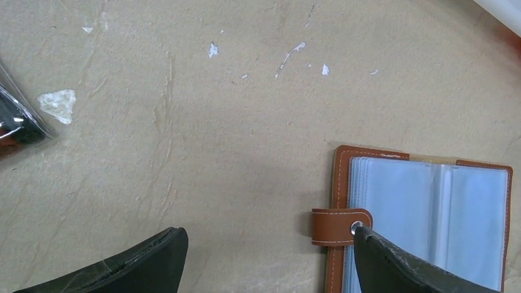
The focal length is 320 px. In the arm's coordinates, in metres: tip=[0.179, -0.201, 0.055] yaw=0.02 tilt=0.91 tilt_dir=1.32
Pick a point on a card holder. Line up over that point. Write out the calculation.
Card holder: at (432, 200)
Spot straight below the gripper: (247, 225)
Error right in the image ≈ 0.126 m
Error up in the image ≈ 0.013 m
Image right, in the arm's axes = (cos(yaw), sin(yaw)) = (cos(0.02), sin(0.02)) = (1.000, 0.020)
Image up, in the arm's axes = (-sin(yaw), cos(yaw)) = (-0.020, 1.000)
Move = error right * image right + error up * image up = 0.126 * (1.000, 0.020) + 0.013 * (-0.020, 1.000) = (0.126, 0.016) m
Target = tip + move = (0.179, -0.201) + (0.126, 0.016) = (0.305, -0.185) m
Length of the move = sqrt(0.126^2 + 0.016^2) = 0.127 m
Lined up to begin with (within 0.02 m)? 0.127 >= 0.02, so no
